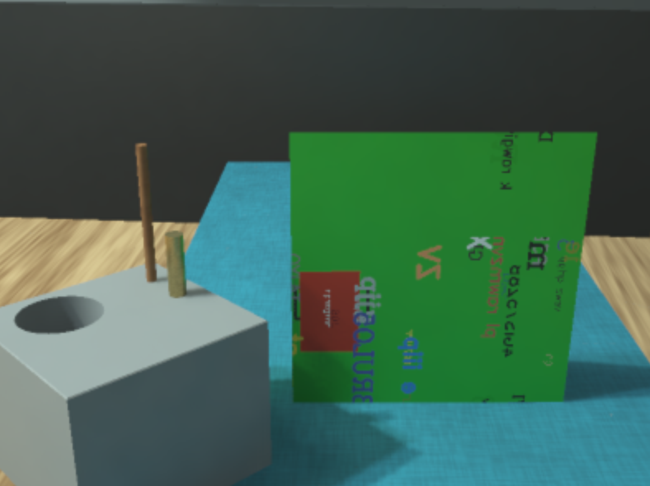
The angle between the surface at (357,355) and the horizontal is 90°.
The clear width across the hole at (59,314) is 1.3 in.
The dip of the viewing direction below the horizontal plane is 21°.
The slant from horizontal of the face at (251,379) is 90°.
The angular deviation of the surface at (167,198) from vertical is 0°.
